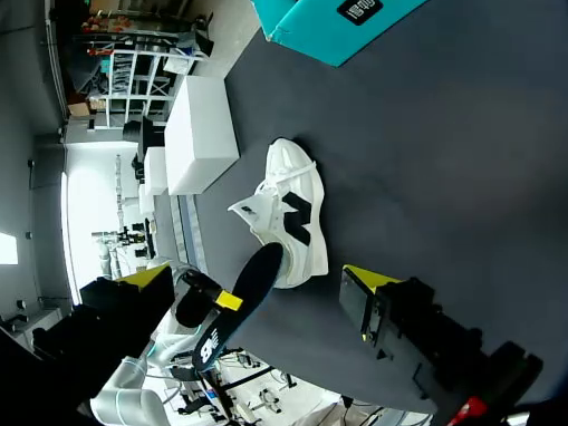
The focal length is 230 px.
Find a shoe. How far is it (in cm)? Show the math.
Position in the image: (281, 213)
Opposite edges: (266, 176), (324, 274)
Span in pixels = sqrt((324 - 266)**2 + (274 - 176)**2) = 114 px
Actual span ~ 21.3 cm
Depth = focal length * actual span / span in pixels = 230 * 21.3 / 114 = 43.0 cm
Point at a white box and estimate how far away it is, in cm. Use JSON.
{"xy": [200, 141], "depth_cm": 63.1}
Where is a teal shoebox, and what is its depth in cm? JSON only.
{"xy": [346, 9], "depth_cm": 23.6}
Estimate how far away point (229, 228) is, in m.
0.770
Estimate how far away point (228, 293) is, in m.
0.351
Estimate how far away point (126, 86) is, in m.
3.291
